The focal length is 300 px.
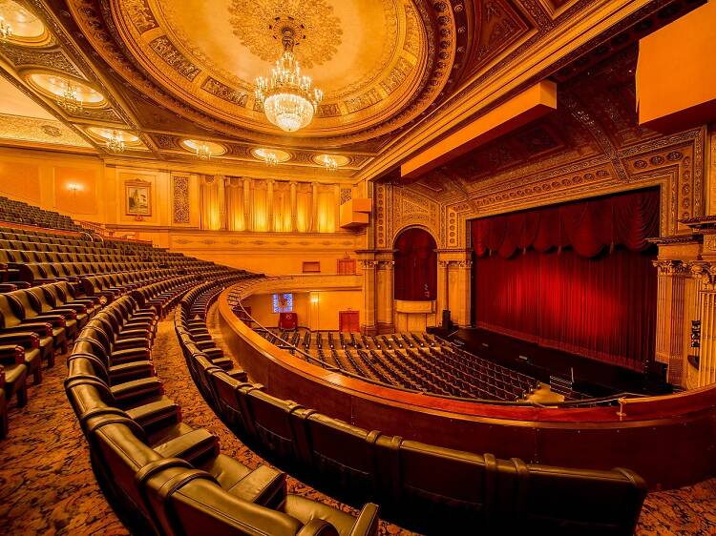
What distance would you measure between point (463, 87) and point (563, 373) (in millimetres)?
6045

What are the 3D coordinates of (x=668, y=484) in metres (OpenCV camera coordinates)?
(1.60, 1.12, 1.52)

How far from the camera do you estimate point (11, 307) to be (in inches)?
88.4

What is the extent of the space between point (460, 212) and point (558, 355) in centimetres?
511

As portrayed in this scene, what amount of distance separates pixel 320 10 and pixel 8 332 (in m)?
6.58

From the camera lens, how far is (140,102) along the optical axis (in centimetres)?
666

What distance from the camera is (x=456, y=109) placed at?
233 inches

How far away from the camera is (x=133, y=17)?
5.17 m

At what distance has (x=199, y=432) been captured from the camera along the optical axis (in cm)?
124

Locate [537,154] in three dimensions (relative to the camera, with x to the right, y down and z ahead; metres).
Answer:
(4.09, -2.59, 6.70)

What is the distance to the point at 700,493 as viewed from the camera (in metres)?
1.52

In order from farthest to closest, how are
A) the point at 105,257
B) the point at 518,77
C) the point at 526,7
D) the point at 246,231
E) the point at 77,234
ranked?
the point at 246,231, the point at 77,234, the point at 105,257, the point at 518,77, the point at 526,7

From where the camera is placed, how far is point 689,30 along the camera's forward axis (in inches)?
108

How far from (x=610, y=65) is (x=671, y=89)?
200cm

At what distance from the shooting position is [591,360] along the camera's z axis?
263 inches

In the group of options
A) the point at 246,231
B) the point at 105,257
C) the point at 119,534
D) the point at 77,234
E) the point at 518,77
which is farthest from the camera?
the point at 246,231

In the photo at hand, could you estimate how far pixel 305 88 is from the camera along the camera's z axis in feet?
21.0

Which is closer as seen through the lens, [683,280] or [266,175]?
[683,280]

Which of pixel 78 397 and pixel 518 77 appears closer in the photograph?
pixel 78 397

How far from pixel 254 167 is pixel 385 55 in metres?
6.07

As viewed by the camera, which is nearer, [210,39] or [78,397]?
[78,397]

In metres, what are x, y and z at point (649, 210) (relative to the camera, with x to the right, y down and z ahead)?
(5.30, -1.05, 5.36)

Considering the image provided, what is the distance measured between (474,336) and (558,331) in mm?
2207
